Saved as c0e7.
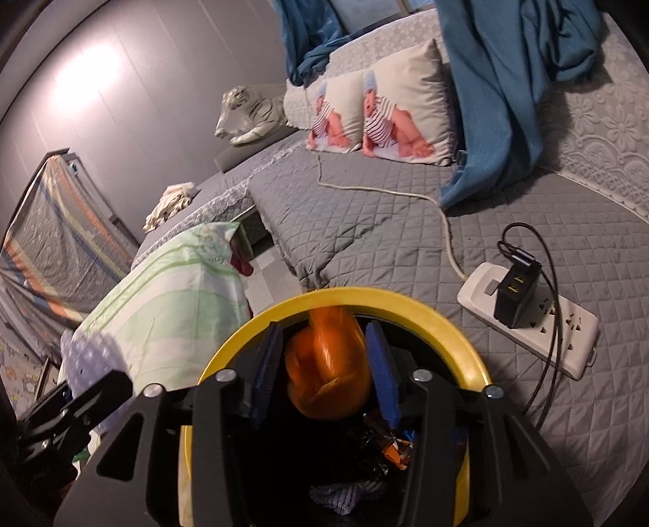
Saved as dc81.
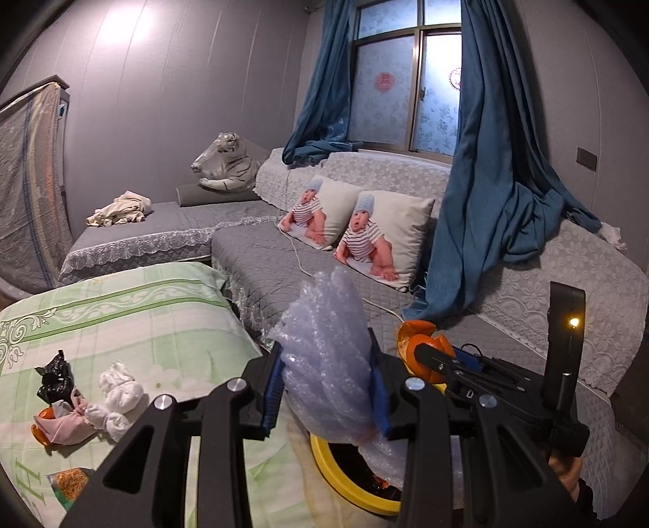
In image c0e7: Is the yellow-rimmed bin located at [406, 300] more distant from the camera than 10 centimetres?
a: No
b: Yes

b

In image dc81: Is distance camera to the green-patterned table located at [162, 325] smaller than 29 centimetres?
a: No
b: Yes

a

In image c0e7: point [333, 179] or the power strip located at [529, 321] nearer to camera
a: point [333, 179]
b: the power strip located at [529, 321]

b

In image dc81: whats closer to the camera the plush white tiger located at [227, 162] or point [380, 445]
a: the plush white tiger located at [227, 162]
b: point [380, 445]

b

